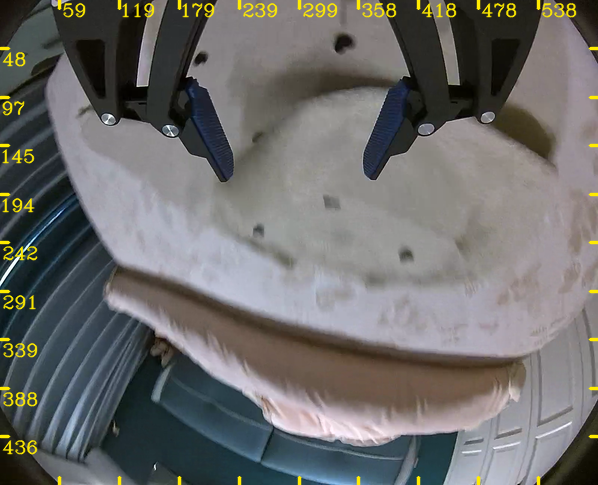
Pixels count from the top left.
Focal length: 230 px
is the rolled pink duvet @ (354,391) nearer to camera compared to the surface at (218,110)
No
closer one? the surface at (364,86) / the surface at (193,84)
surface at (193,84)
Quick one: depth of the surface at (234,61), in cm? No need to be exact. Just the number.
21
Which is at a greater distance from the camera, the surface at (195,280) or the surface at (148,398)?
surface at (148,398)
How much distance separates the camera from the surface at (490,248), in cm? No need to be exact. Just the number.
24
